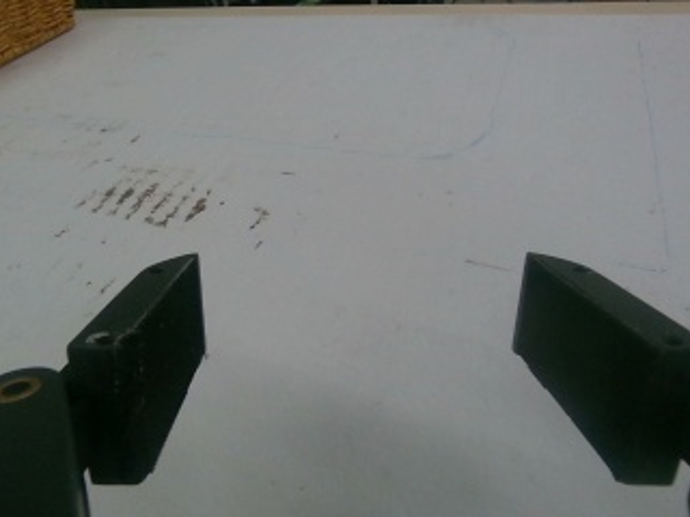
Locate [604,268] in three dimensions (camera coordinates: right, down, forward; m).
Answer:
(0.091, 0.003, 0.170)

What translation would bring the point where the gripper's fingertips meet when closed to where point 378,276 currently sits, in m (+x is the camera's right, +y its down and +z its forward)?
(0.010, 0.001, 0.065)

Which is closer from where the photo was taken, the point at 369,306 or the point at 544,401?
the point at 544,401

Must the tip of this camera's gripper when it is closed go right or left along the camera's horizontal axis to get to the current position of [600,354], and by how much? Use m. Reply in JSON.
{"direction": "right", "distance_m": 0.040}

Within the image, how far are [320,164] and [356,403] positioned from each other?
0.132 metres

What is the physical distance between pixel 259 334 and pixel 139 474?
95 millimetres

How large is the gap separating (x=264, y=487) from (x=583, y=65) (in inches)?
11.29

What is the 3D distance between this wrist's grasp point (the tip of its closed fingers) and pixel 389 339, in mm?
51

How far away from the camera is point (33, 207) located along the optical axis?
0.235 meters

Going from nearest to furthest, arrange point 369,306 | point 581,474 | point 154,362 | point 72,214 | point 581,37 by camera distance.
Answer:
point 154,362 → point 581,474 → point 369,306 → point 72,214 → point 581,37

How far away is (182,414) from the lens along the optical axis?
0.143 metres

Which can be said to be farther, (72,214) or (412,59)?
(412,59)

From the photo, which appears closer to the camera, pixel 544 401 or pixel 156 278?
pixel 156 278

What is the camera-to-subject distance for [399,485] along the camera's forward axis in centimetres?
12.4

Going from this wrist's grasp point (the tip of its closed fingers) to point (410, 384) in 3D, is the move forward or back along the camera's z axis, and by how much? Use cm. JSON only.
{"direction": "forward", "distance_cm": 3.2}

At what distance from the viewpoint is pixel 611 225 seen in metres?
0.185

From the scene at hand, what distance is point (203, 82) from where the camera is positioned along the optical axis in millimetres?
325

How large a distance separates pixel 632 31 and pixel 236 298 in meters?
0.307

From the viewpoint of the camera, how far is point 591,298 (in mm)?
82

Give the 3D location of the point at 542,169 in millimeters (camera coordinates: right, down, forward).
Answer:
(88, -40, 215)

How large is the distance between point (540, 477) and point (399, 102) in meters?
0.211

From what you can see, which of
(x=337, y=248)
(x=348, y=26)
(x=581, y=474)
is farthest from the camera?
(x=348, y=26)

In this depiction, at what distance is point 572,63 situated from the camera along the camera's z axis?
0.286 metres

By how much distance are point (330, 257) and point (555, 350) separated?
0.354 feet

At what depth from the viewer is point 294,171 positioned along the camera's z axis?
23.4 centimetres

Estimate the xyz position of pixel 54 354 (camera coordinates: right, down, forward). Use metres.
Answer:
(-0.106, 0.035, 0.165)

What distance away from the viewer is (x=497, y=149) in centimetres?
22.9
